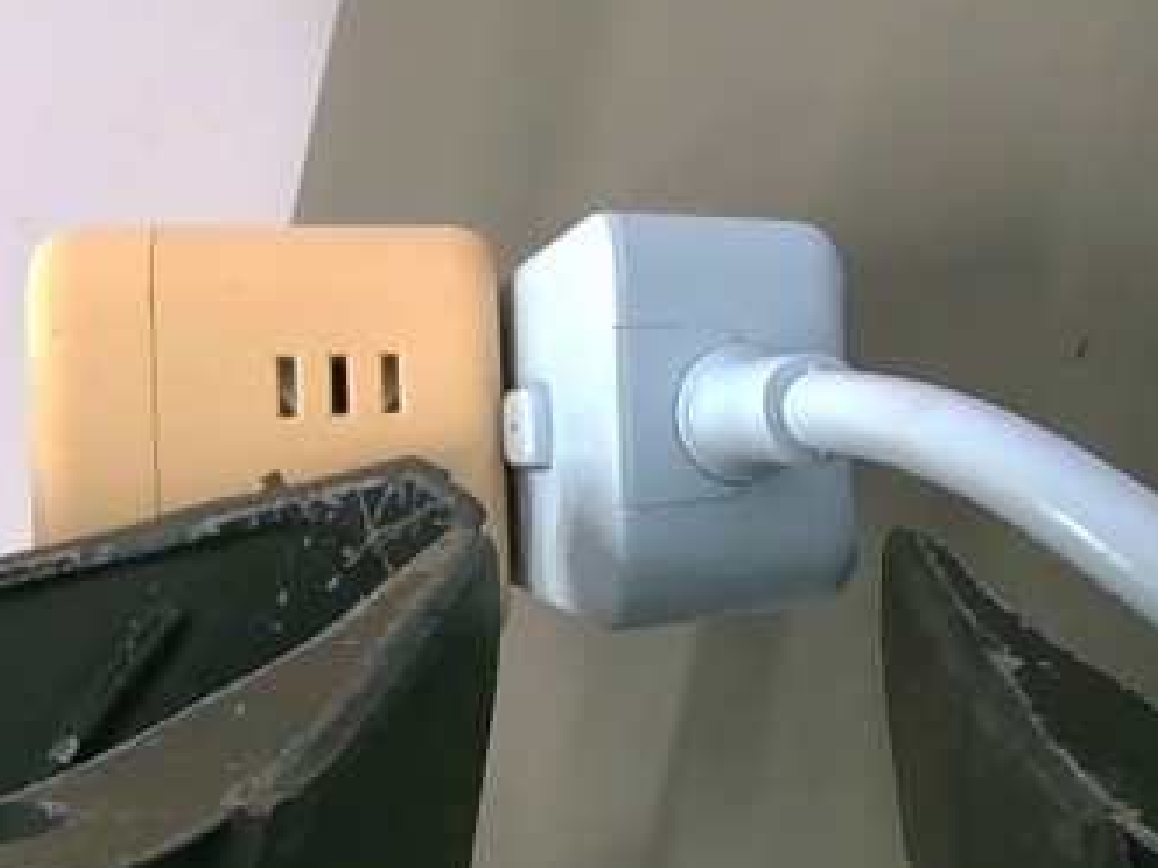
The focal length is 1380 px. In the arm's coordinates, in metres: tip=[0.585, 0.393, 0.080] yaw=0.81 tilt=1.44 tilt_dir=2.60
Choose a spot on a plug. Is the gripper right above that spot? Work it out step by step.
Plug: at (208, 365)
Where the gripper would land: (689, 554)
Offset right in the image: about -0.035 m
Offset up in the image: about 0.025 m
Image right, in the arm's axes = (cos(yaw), sin(yaw)) = (cos(0.81), sin(0.81)) = (0.689, 0.724)
Image up, in the arm's axes = (-sin(yaw), cos(yaw)) = (-0.724, 0.689)
Move = offset right * image right + offset up * image up = -0.035 * (0.689, 0.724) + 0.025 * (-0.724, 0.689) = (-0.042, -0.008) m
New position = tip + move = (0.585, 0.393) + (-0.042, -0.008) = (0.543, 0.385) m
Length of the move = sqrt((-0.042)^2 + (-0.008)^2) = 0.043 m
Lined up (within 0.02 m)? 0.043 >= 0.02, so no
